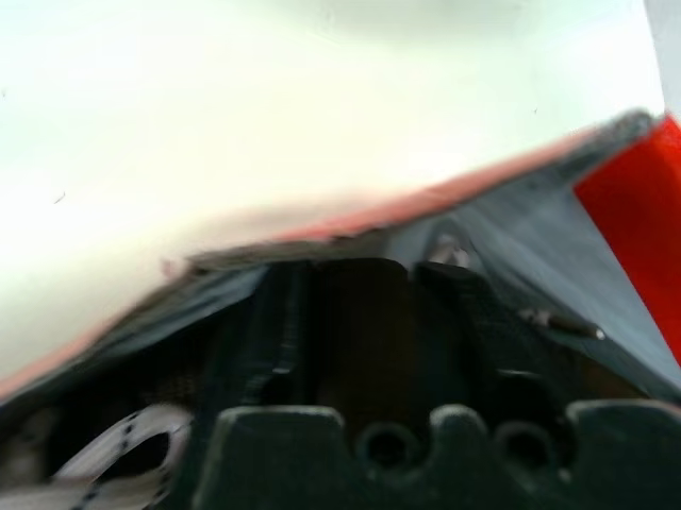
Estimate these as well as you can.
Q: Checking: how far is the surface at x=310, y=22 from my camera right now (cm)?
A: 12.6 centimetres
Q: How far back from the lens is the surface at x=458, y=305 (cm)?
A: 8.0 centimetres
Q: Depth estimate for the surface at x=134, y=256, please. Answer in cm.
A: 11.4 centimetres
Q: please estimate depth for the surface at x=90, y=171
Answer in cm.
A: 11.3 centimetres
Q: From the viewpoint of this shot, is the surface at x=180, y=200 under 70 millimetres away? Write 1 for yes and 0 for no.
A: 0
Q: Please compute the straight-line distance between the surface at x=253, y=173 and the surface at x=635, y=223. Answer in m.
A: 0.126 metres
